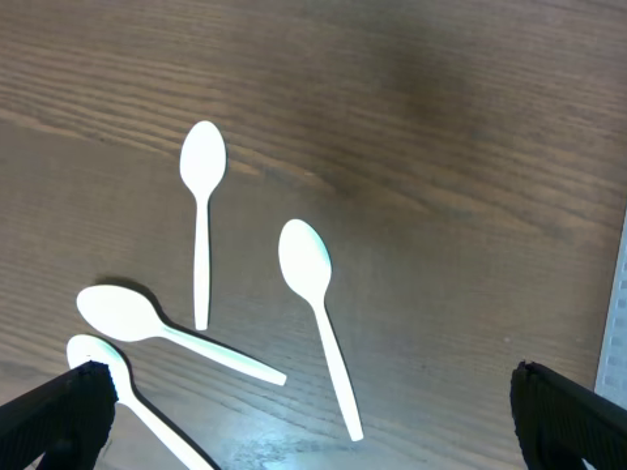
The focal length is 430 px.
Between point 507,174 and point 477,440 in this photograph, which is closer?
point 477,440

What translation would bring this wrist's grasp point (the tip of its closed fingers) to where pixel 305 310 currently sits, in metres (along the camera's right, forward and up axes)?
(-0.004, 0.228, -0.023)

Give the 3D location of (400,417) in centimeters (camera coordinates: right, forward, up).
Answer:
(6.3, 30.8, -13.2)

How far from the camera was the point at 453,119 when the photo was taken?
1.117 ft

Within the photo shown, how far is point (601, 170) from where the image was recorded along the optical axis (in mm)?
328

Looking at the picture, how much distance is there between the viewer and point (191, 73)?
0.359m

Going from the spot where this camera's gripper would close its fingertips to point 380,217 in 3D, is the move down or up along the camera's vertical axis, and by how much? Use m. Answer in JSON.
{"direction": "up", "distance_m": 0.048}

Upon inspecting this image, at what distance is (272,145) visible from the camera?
1.131ft

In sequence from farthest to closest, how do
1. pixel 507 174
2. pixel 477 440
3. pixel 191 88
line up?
pixel 191 88 > pixel 507 174 > pixel 477 440

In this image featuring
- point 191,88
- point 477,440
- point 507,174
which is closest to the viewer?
point 477,440

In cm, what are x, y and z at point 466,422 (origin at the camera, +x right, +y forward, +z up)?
(11.0, 30.5, -13.5)

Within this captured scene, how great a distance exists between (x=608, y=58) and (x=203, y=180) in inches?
13.44

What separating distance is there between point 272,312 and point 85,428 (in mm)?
242

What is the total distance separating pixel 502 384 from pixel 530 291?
0.071 m

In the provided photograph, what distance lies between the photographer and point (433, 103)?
343mm

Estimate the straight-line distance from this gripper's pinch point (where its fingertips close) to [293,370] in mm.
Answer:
232

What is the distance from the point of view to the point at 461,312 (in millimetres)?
317

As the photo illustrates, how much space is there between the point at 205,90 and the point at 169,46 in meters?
0.055

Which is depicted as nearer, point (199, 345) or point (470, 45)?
point (199, 345)

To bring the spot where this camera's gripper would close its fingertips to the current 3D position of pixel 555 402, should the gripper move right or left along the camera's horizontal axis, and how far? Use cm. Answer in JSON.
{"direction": "right", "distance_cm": 4.7}

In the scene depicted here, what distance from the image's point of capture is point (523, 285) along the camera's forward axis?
31.8 cm

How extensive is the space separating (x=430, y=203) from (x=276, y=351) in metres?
0.164

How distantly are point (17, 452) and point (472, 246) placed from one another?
12.17 inches

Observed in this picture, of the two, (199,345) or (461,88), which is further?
(461,88)

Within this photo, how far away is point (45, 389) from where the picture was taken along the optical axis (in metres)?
0.075

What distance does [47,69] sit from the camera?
0.366 m

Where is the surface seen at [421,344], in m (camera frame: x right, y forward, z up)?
(0.080, 0.315, -0.081)
